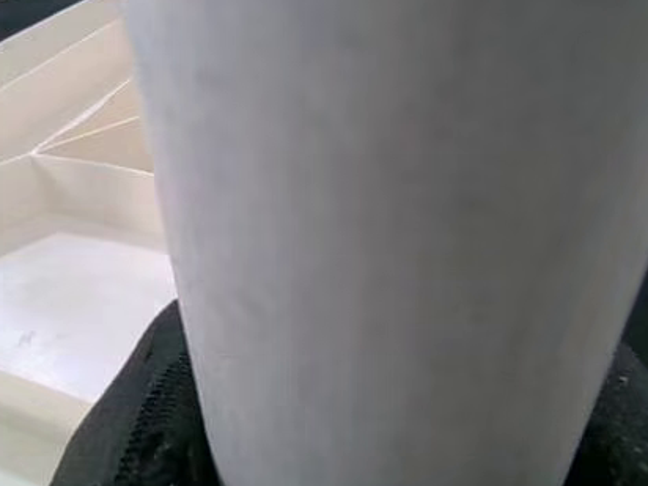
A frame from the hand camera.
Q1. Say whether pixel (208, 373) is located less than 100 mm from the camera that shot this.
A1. Yes.

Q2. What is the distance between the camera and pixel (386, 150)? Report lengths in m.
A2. Approx. 0.046 m.

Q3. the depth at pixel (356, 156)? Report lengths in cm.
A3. Approx. 4.7 cm.

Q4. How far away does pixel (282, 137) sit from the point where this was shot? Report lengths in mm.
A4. Approx. 47 mm.

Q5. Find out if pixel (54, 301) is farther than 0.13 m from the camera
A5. Yes.

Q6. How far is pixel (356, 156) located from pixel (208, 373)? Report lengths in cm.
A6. Approx. 2.4 cm.

